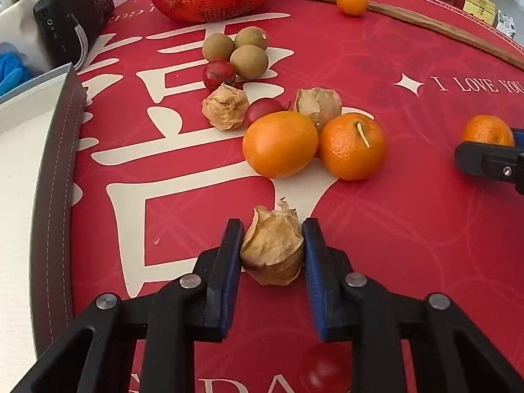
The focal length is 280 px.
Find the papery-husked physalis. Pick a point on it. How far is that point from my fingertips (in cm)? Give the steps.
Where the fingertips would meet: pixel (270, 231), depth ≈ 13.1 cm
Papery-husked physalis: pixel (273, 247), depth ≈ 10.1 cm
Ahead = object depth − fingertip depth = 10.1 − 13.1 = -3.0 cm
Right of the fingertips ≈ 0.1 cm
Down from the fingertips ≈ -0.1 cm
Distance = √(ahead² + right² + down²) = √((-3.0)² + 0.1² + (-0.1)²) = 3.0 cm
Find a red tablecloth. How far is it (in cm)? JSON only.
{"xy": [414, 256], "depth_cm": 11.8}
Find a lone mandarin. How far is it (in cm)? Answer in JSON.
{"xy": [350, 0], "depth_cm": 24.8}
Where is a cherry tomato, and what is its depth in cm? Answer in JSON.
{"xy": [327, 372], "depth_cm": 7.8}
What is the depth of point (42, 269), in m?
0.090
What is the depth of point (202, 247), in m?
0.124
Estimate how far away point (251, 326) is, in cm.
10.2
